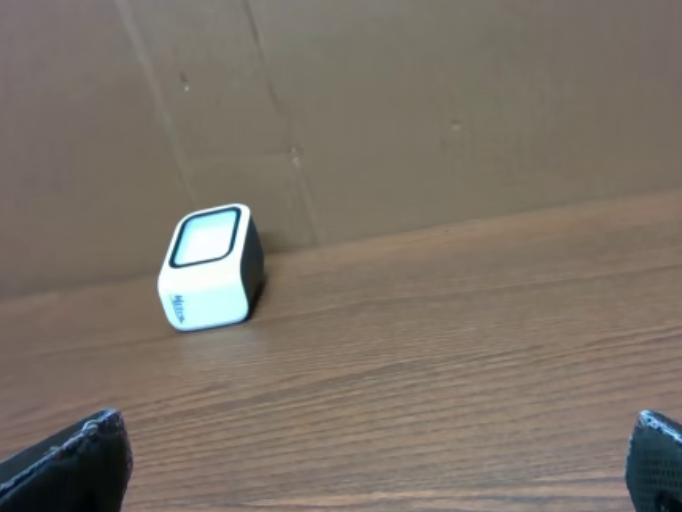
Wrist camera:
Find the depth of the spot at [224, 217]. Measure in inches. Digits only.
23.0
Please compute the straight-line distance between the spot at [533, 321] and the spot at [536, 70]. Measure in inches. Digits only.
11.2
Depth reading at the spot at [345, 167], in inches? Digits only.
24.5
